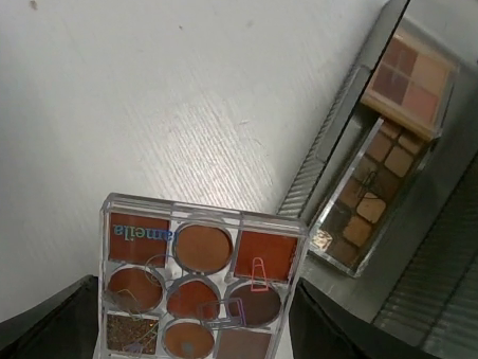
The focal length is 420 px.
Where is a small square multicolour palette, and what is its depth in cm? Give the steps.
Position in the image: (199, 279)
Endpoints: (100, 281), (289, 306)
Size in the image = sqrt((289 - 100)^2 + (306 - 281)^2) = 191 px
Actual size ≈ 6.5 cm
Distance = focal length * actual size / size in the image = 420 * 6.5 / 191 = 14.3 cm
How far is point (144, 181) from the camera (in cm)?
29.8
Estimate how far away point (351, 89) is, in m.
0.270
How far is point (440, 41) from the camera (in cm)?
32.9
